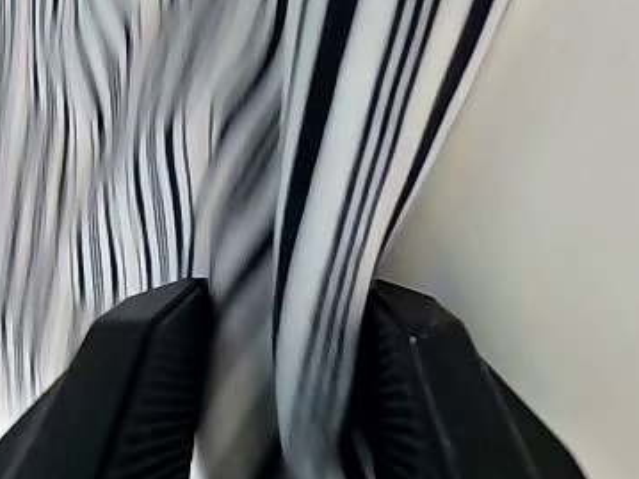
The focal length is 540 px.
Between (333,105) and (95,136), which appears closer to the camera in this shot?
(333,105)

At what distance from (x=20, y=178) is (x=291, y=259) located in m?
0.149

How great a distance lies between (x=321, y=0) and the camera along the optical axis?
80mm

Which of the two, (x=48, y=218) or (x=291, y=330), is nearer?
(x=291, y=330)

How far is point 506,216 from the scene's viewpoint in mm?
79

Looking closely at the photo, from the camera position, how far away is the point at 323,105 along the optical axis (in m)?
0.081

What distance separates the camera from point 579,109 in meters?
0.074

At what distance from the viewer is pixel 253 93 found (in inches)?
3.74

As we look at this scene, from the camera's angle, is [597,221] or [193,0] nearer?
[597,221]

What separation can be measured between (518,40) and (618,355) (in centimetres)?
4.4

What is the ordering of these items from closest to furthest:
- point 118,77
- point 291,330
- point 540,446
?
point 540,446
point 291,330
point 118,77

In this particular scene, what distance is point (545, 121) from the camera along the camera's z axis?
2.99 inches

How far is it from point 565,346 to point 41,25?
168mm

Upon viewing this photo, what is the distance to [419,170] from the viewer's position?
80 millimetres

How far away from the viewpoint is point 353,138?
3.14 inches

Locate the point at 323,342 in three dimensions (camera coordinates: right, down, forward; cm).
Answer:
(0.1, 1.6, 8.1)

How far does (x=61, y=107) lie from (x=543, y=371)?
0.147 meters

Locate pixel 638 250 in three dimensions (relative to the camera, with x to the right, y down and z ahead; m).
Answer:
(0.042, 0.002, 0.072)

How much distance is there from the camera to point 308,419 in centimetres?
8.2

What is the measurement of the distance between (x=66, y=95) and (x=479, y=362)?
0.455ft

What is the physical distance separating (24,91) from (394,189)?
0.155m

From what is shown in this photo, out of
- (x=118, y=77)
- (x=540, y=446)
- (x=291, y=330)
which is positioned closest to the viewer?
(x=540, y=446)

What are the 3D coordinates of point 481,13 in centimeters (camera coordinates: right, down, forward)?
(2.2, -3.0, 7.5)
